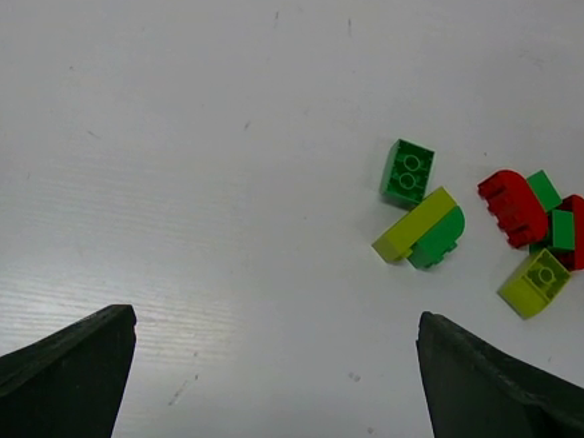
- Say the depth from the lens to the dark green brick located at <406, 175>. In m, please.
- 0.414m.
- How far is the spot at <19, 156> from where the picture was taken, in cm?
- 38.5cm.
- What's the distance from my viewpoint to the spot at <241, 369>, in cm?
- 36.9cm.
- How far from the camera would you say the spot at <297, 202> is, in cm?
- 41.3cm.
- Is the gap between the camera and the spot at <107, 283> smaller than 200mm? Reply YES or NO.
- NO.
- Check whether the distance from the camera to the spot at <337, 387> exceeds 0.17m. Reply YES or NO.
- YES.
